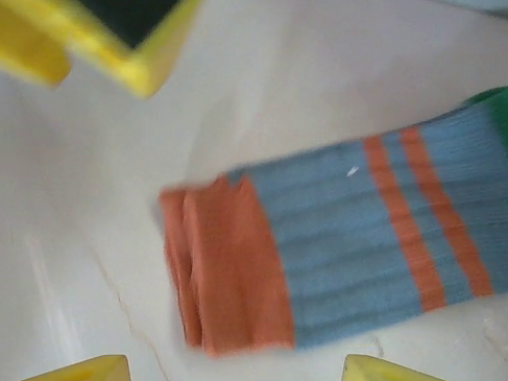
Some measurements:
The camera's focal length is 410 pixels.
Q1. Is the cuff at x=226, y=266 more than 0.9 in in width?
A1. Yes.

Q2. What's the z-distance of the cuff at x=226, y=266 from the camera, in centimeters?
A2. Approximately 18.3 cm.

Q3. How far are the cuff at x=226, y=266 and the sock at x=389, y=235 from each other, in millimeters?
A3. Approximately 76 mm.

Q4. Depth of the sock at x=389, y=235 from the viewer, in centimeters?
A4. Approximately 18.8 cm.

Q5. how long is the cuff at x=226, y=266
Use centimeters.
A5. Approximately 7.9 cm.

